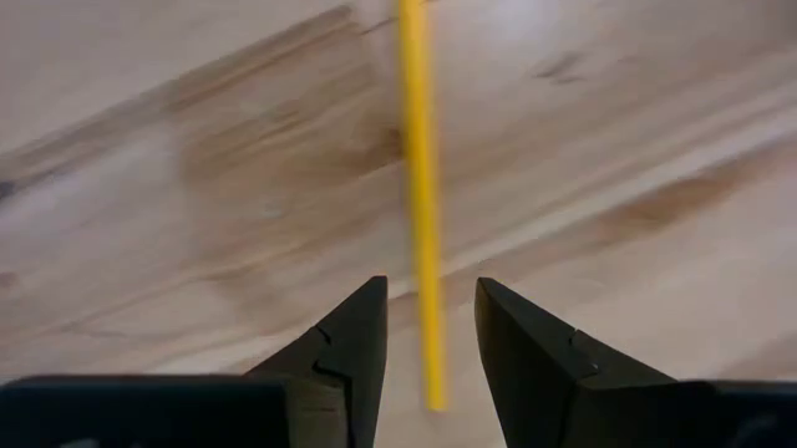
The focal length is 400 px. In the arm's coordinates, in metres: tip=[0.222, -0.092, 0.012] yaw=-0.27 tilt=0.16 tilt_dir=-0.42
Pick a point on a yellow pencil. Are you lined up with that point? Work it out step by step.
Yellow pencil: pixel (421, 187)
Going straight down, the gripper lands at: (419, 256)
Gap right in the image: about 0.001 m
Gap up in the image: about 0.024 m
Image right, in the arm's axes = (cos(yaw), sin(yaw)) = (cos(-0.27), sin(-0.27)) = (0.964, -0.267)
Image up, in the arm's axes = (-sin(yaw), cos(yaw)) = (0.267, 0.964)
Move = gap right * image right + gap up * image up = 0.001 * (0.964, -0.267) + 0.024 * (0.267, 0.964) = (0.007, 0.023) m
New position = tip + move = (0.222, -0.092) + (0.007, 0.023) = (0.229, -0.069) m
Distance to move = sqrt(0.007^2 + 0.023^2) = 0.024 m
Lined up (within 0.02 m)? 0.024 >= 0.02, so no
